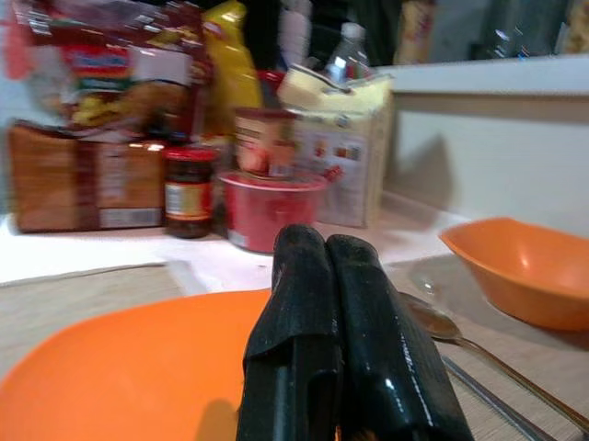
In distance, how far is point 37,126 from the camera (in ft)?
1.415

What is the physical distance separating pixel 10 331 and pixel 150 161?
25.8 cm

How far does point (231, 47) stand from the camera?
50.1 cm

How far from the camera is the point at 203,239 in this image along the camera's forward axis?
0.477 metres

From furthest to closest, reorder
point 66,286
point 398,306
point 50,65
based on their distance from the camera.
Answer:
point 50,65 → point 66,286 → point 398,306

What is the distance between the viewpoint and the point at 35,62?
0.409m

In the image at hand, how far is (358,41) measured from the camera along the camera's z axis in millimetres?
605

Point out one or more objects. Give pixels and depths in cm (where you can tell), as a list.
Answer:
- spoon [442, 325]: 30.7 cm
- orange plate [121, 368]
- orange bowl [525, 270]: 40.9 cm
- red tub [271, 207]: 42.2 cm

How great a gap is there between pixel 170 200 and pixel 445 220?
39.6 cm

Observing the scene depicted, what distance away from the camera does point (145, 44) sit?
0.437 m

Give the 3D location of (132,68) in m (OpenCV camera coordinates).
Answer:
(-0.194, -0.180, 0.433)

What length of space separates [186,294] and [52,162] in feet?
0.796

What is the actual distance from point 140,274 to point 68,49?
26.6 centimetres

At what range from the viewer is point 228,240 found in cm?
47.9

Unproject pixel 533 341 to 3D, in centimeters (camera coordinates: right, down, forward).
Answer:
(19.7, 10.0, 30.6)

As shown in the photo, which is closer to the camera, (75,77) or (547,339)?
(547,339)

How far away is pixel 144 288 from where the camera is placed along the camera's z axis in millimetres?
338

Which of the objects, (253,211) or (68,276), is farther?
(253,211)
